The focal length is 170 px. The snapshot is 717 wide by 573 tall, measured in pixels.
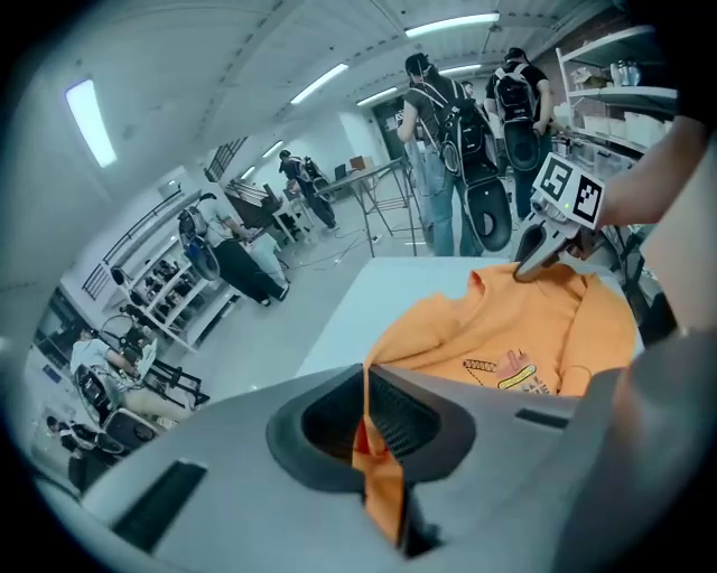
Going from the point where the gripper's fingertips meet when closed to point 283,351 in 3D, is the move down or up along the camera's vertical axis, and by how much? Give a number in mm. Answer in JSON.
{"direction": "down", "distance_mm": 570}

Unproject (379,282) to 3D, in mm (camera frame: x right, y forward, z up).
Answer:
(41, 395, 2)

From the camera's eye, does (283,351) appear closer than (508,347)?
No

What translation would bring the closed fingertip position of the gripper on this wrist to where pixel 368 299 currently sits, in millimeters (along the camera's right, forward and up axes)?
(6, 260, 18)

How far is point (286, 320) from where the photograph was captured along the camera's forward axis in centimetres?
168.6

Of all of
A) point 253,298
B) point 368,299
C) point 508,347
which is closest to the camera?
point 508,347

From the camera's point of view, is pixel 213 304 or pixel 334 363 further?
pixel 213 304

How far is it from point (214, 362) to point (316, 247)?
2.234 meters

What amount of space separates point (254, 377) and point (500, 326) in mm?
1781

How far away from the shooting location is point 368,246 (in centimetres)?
215.0

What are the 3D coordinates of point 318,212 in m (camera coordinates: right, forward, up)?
(-0.781, 2.899, 1.301)

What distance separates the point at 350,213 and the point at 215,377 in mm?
3601

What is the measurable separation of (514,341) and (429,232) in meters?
1.545

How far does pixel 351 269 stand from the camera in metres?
1.920

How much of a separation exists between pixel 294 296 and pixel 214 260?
95.4cm

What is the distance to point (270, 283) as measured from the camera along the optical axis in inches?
73.71

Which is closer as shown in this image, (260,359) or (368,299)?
(368,299)

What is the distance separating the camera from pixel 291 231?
350.5cm

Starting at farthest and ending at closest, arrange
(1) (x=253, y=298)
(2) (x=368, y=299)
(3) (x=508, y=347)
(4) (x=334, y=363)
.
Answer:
(1) (x=253, y=298) → (2) (x=368, y=299) → (4) (x=334, y=363) → (3) (x=508, y=347)

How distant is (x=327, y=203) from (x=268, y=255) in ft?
5.380

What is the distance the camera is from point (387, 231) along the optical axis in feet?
7.399

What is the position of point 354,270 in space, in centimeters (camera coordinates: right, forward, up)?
(-7.8, 188.4, 14.6)

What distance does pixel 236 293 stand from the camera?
1.976 meters

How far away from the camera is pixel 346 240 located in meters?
2.538

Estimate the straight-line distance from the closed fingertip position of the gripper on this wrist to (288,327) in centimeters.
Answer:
171.3

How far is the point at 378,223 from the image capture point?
100.92 inches

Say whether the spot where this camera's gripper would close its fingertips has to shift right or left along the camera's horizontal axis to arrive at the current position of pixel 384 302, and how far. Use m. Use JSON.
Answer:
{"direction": "right", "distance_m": 0.040}
